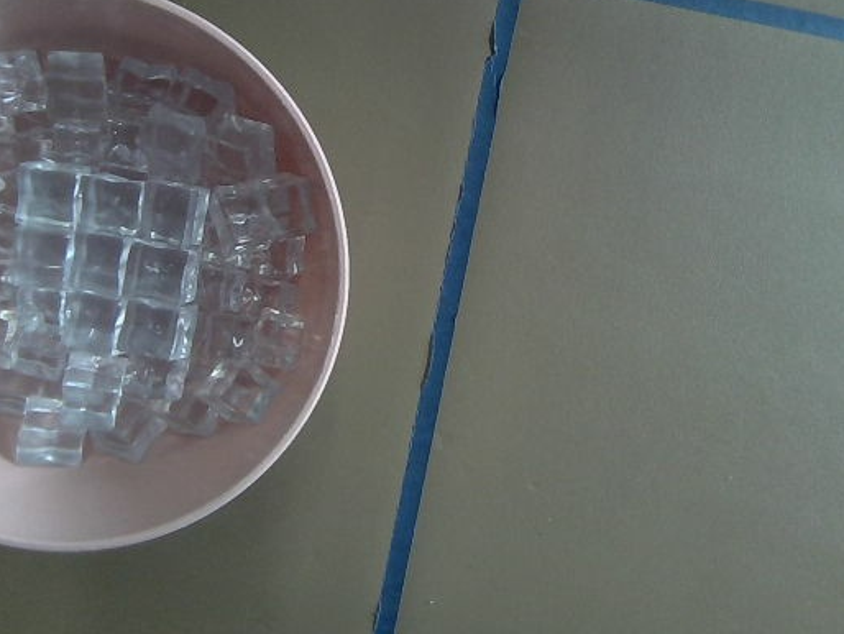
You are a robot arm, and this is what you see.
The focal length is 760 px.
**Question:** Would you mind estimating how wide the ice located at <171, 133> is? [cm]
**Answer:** Roughly 2.6 cm.

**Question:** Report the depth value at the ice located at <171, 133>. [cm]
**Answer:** Roughly 30.8 cm.

